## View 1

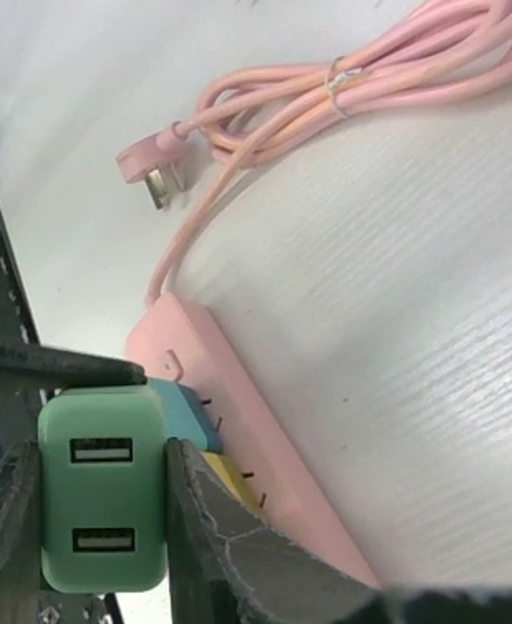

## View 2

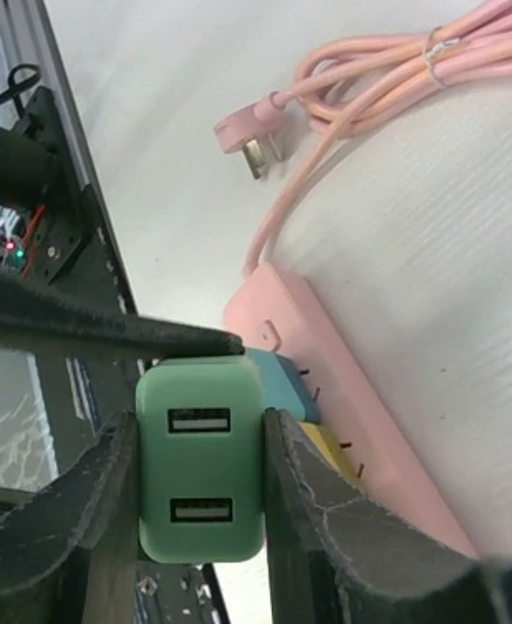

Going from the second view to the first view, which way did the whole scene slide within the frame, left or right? left
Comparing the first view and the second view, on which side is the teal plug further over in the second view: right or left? right
